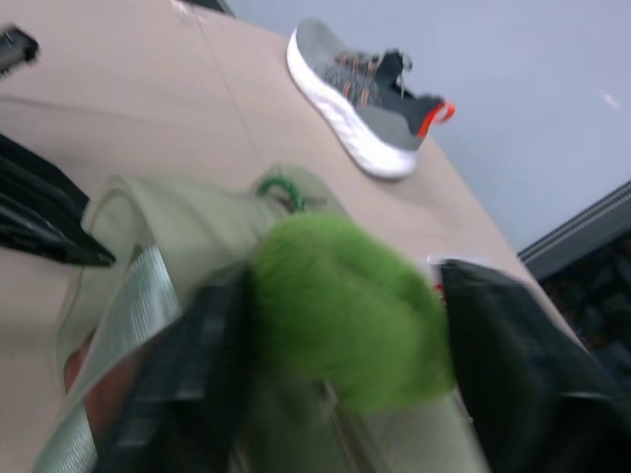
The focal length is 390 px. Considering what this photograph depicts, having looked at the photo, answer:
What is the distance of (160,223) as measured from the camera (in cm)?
10.3

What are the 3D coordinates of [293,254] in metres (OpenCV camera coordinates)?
(-0.004, 0.004, 0.089)

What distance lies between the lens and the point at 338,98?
45.2 cm

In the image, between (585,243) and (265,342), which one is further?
(585,243)

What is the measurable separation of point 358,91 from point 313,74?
6.5 centimetres

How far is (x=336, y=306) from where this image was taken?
82mm

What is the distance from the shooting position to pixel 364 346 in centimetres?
8.1

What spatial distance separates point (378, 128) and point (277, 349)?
1.264 feet

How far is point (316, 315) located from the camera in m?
0.083

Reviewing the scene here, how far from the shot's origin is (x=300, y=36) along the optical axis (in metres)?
0.500

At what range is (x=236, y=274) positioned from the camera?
0.081 m

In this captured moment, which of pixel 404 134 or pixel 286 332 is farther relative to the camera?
pixel 404 134

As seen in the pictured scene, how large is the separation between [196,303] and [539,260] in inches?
30.03

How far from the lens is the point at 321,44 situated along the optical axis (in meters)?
0.501

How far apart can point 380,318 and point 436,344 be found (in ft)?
0.057

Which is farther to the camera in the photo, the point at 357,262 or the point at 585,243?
the point at 585,243

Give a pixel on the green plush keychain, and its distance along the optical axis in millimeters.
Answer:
[344,305], 82 millimeters

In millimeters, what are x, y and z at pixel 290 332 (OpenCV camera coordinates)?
(-4, 21, 84)
